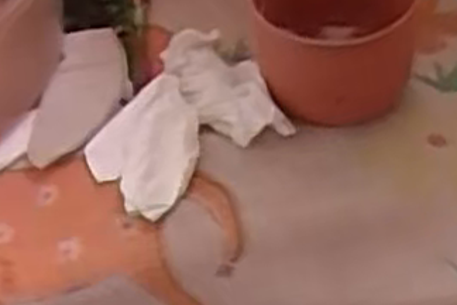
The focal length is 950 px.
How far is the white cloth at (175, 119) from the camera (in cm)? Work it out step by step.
Edge pixels: (92, 175), (258, 68)
True size ≈ 12.5 cm
Apparent size = √((258 - 92)² + (175 - 68)²) = 197 px
Depth = focal length · true size / apparent size = 950 · 12.5 / 197 = 60.3 cm
